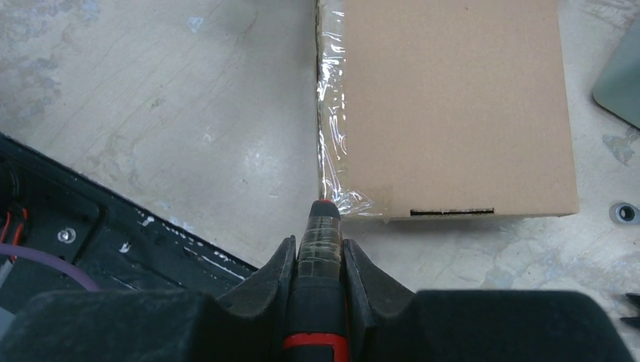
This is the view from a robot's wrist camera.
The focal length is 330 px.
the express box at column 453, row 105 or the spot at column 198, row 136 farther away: The spot at column 198, row 136.
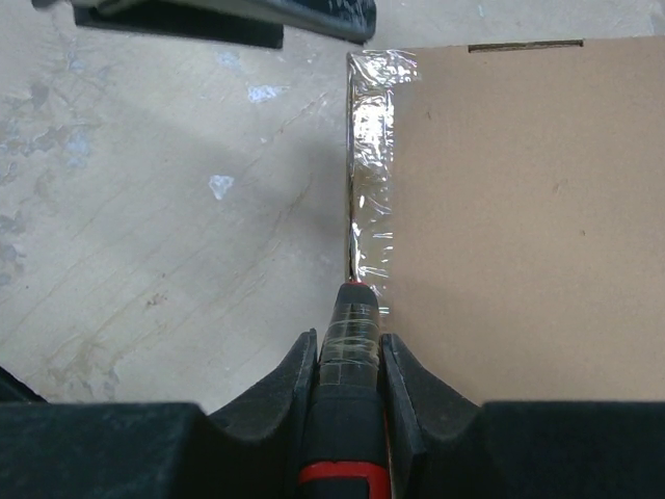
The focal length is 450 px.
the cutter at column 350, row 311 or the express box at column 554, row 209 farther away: The express box.
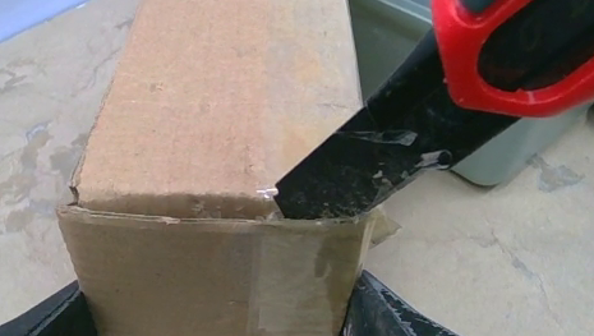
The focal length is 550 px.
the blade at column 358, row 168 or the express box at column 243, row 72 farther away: The express box.
